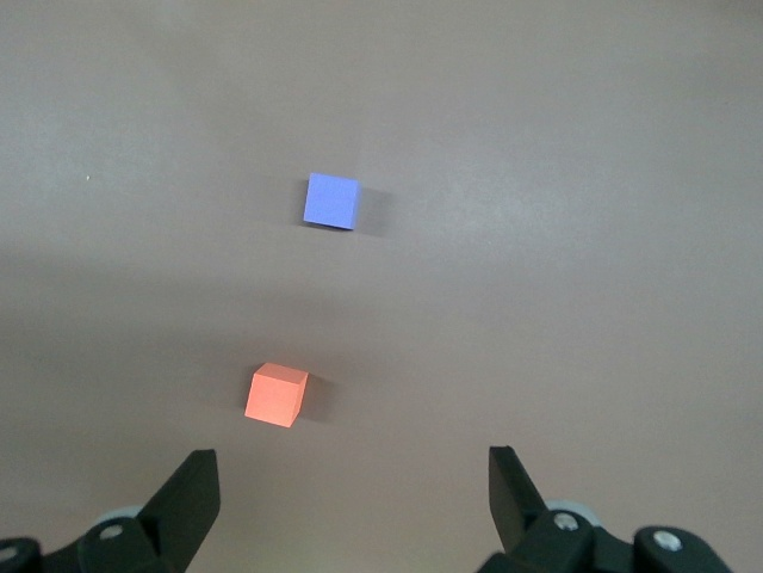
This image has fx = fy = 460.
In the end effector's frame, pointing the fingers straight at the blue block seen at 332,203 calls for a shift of 0.050 m to the left and 0.116 m up.
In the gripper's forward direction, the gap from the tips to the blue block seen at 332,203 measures 0.421 m.
